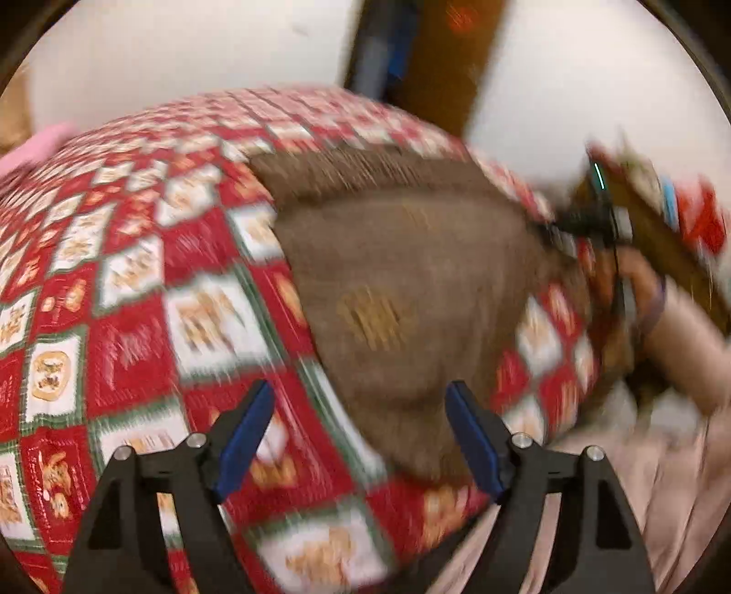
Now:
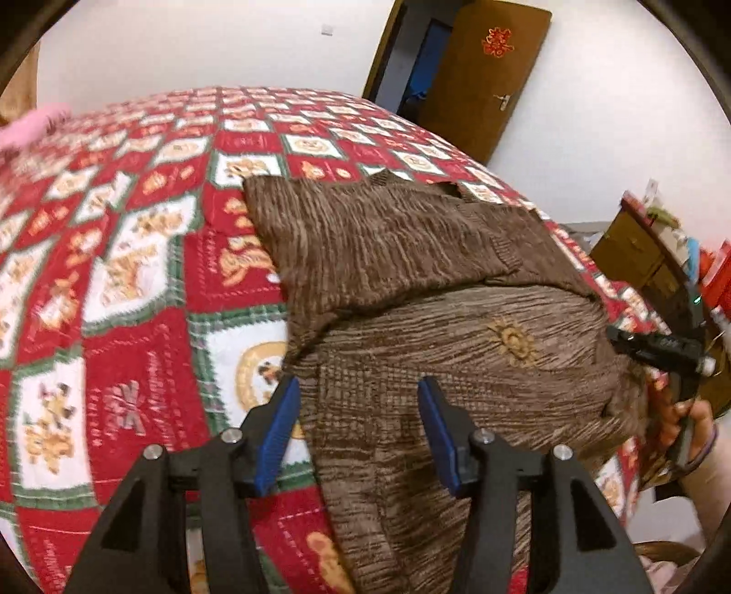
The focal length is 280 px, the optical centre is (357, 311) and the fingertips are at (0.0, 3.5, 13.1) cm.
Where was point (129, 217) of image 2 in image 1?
[175, 182]
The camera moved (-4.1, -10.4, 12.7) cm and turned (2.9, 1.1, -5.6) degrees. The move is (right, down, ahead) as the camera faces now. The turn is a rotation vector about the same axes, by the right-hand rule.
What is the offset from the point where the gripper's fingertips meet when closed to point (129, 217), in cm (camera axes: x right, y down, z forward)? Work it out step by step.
Match in image 1: (175, 182)
Lens distortion: too large to triangulate
Depth ≈ 16.8 cm
Right of the camera ≈ -19.2 cm
Down from the camera ≈ -8.0 cm
Offset = (right, down, depth) - fingertips = (-19.2, -8.0, 16.8) - (0.0, 3.5, 13.1) = (-19.2, -11.5, 3.7) cm
Between the fingers? no
